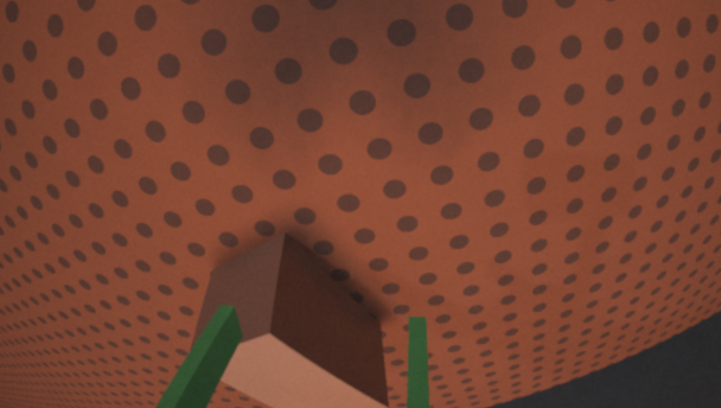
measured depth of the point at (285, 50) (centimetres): 13.5
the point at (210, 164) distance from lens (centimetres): 16.5
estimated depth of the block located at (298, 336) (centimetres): 15.8
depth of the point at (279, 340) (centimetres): 14.6
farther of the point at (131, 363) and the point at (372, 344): point at (131, 363)
